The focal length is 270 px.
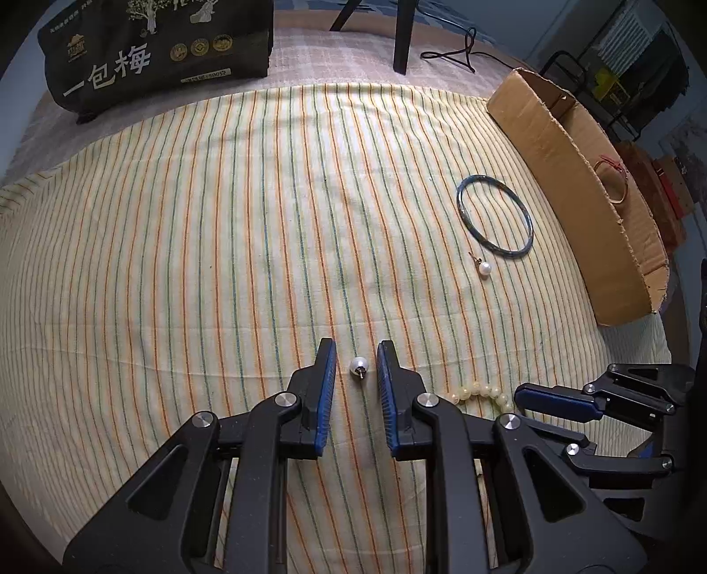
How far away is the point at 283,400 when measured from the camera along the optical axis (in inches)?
3.06

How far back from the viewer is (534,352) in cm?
15.1

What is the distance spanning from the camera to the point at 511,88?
182 millimetres

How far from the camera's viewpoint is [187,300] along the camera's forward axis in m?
0.12

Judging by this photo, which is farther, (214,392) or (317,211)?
(317,211)

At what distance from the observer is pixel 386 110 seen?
0.613ft

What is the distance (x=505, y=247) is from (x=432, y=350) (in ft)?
0.31

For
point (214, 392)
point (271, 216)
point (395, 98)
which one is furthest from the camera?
point (395, 98)

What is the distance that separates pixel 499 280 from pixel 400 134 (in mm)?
127

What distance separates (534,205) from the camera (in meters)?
0.19

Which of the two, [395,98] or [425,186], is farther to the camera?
[395,98]

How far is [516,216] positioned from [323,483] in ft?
0.73

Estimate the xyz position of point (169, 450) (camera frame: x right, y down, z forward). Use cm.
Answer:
(-4.9, 4.6, 5.0)

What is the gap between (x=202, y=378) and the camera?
0.364ft

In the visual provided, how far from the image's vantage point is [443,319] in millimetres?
145

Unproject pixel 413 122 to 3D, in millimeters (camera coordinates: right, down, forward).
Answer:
(49, -126, 191)

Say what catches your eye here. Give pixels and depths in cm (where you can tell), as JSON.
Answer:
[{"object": "striped cloth", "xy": [220, 264], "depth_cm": 12.9}, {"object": "small pearl earring", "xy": [358, 365], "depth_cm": 12.5}, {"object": "tripod", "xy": [402, 35]}]

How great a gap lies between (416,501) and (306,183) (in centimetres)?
19.6
